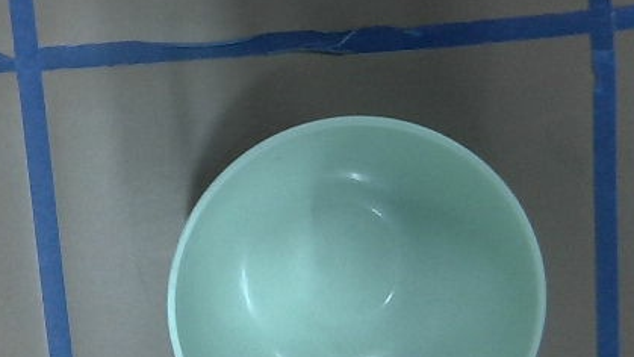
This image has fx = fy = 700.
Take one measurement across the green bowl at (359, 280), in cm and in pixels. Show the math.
True size ≈ 13.4 cm
Opposite edges: (168, 300), (543, 300)
Size in pixels = 543 − 168 = 375 px
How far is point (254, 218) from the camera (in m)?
0.284
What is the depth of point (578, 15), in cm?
29.3
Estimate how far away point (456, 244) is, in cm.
28.2
